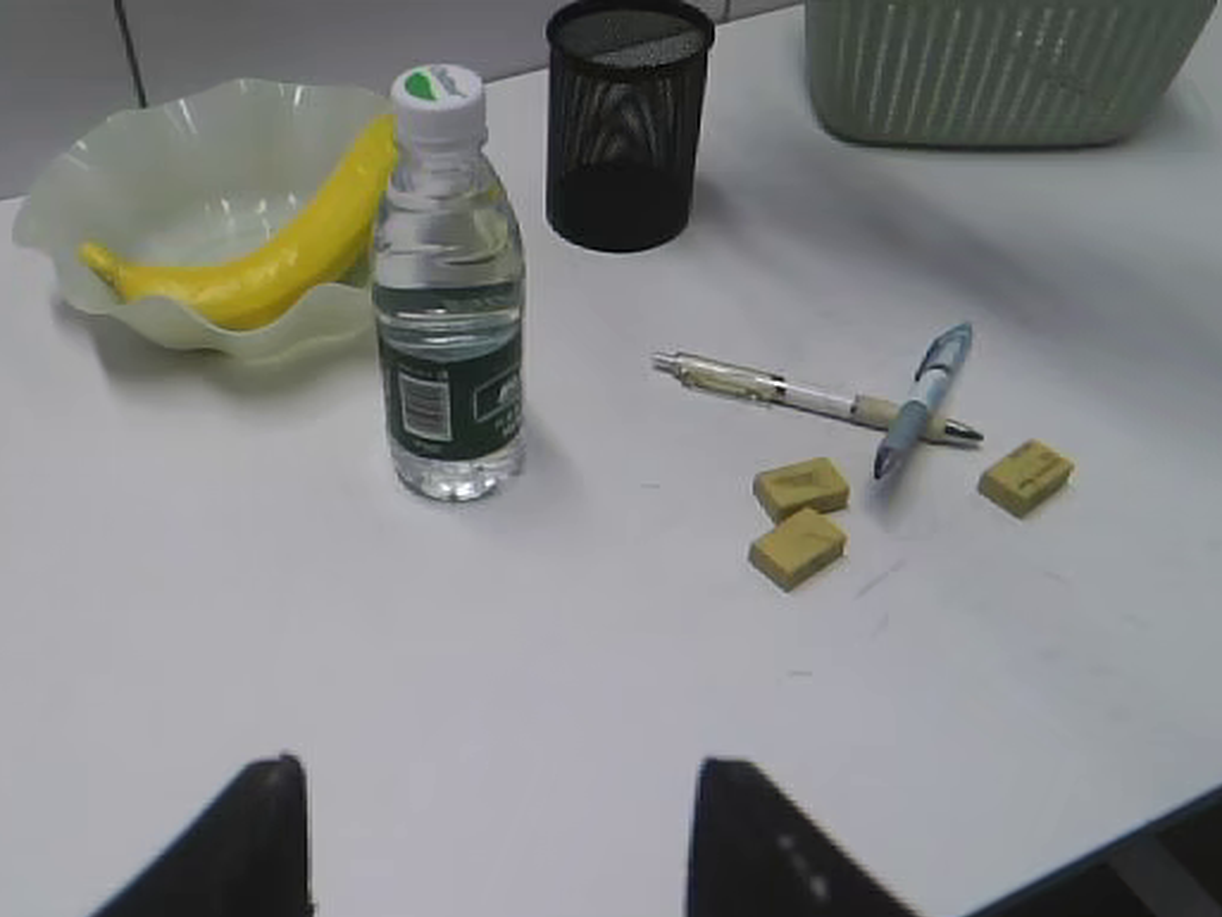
Q1. Two claims: the bottle at <446, 232> is to the left of the grey pen at <746, 382>, or the bottle at <446, 232> is to the right of the grey pen at <746, 382>, from the camera's view. Which direction appears in the true claim: left or right?
A1. left

Q2. Which way should the gripper drift, right or left, to bump into the pale blue pen at <937, 370>?
A2. right

Q3. Dragging the pale blue pen at <937, 370> to the left in the image: away from the centre or toward the centre?
A3. toward the centre

Q4. For someone standing behind the camera and facing the same way, is the white-green cap at <439, 96> to their left or right of the grey pen at <746, 382>?
A4. left

Q5. In a top-to-bottom list of what's in the photo, would the grey pen at <746, 382> be placed ahead of the white-green cap at <439, 96>?
A5. no

